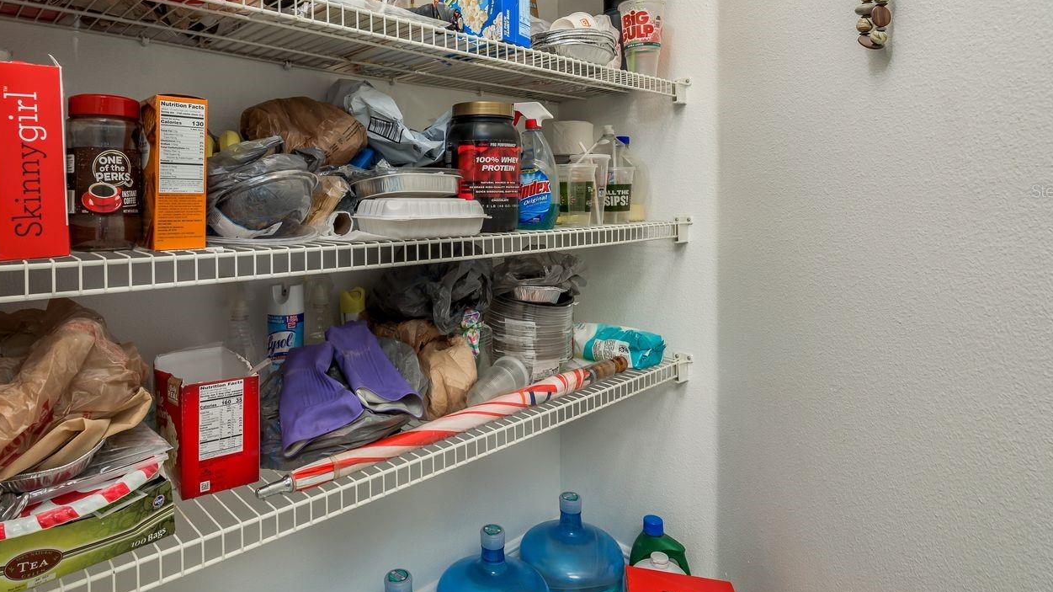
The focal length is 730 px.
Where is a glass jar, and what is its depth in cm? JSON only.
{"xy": [104, 172], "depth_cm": 92.2}
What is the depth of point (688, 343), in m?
1.757
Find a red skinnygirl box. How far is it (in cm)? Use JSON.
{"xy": [27, 160], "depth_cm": 83.2}
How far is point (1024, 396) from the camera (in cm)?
115.9
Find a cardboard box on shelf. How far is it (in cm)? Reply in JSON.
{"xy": [66, 543], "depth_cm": 83.6}
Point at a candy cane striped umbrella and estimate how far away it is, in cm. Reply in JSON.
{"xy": [442, 426], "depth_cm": 124.4}
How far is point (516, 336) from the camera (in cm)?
156.0
